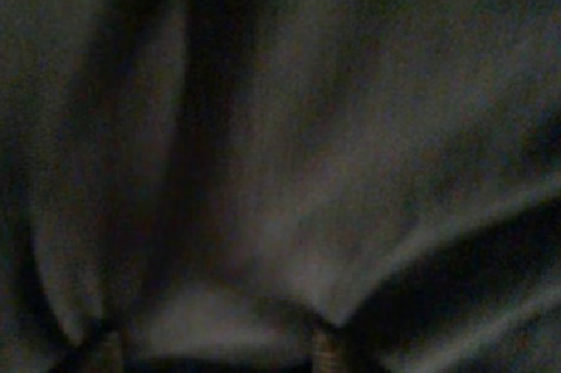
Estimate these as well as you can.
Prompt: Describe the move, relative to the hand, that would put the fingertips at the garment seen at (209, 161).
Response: It needs 1 mm left, 41 mm up and 12 mm forward.

